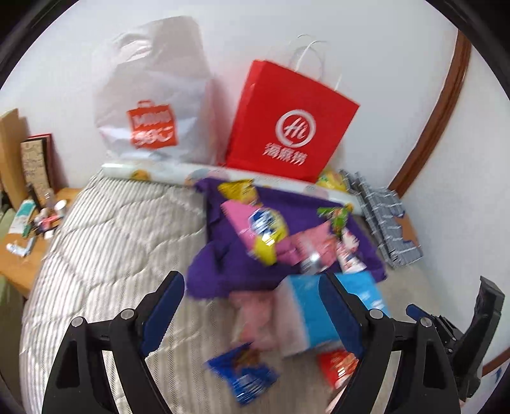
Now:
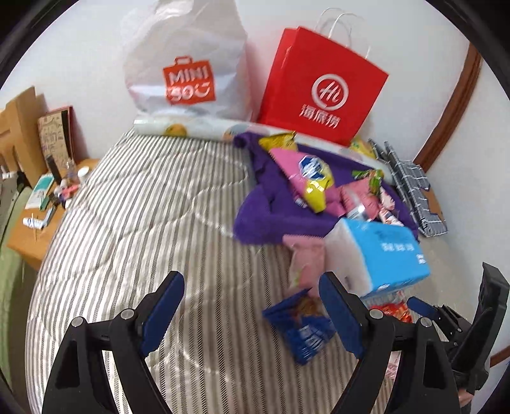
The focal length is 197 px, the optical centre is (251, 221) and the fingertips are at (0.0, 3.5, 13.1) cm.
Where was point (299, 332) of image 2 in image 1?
[239, 380]
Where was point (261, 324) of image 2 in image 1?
[207, 371]
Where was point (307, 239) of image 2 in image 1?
[254, 294]
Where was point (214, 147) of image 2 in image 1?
[176, 193]
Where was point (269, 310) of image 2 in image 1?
[214, 360]
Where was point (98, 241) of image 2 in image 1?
[72, 291]
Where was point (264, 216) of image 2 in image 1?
[212, 274]
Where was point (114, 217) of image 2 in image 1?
[84, 267]
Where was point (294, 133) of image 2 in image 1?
[252, 179]
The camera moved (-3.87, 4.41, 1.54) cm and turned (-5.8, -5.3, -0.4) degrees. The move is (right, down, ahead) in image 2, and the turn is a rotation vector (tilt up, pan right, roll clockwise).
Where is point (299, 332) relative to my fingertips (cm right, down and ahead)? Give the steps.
Same point in image 1: (239, 380)
Lens distortion: too large to triangulate
Depth by eye ≈ 14.0 cm
Right of the camera ≈ 4.0 cm
Down from the camera ≈ 9.2 cm
From the fingertips = (right, down, depth) - fingertips = (4.0, 9.2, 14.0) - (0.0, 3.5, 13.1) = (4.0, 5.7, 0.9) cm
Is that point where the fingertips would close? no
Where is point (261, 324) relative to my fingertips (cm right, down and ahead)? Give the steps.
Same point in image 1: (207, 371)
Lens distortion: too large to triangulate
Depth by eye ≈ 15.7 cm
Right of the camera ≈ 0.9 cm
Down from the camera ≈ 9.2 cm
From the fingertips = (right, down, depth) - fingertips = (0.9, 9.2, 15.7) - (0.0, 3.5, 13.1) = (0.9, 5.7, 2.6) cm
Is that point where the fingertips would close? no
